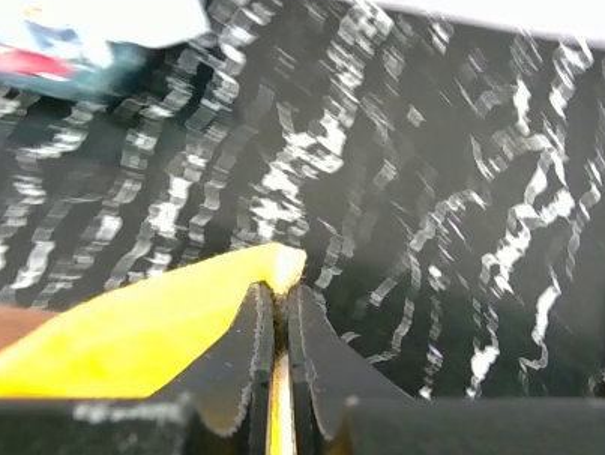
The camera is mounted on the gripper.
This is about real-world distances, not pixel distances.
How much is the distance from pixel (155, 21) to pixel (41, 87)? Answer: approx. 165 mm
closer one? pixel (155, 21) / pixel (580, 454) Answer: pixel (580, 454)
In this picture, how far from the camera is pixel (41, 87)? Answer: approx. 636 mm
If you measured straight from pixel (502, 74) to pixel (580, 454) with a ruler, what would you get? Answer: approx. 611 mm
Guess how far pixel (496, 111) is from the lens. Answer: approx. 575 mm
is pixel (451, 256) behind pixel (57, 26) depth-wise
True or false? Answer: false
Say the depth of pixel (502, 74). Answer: approx. 591 mm
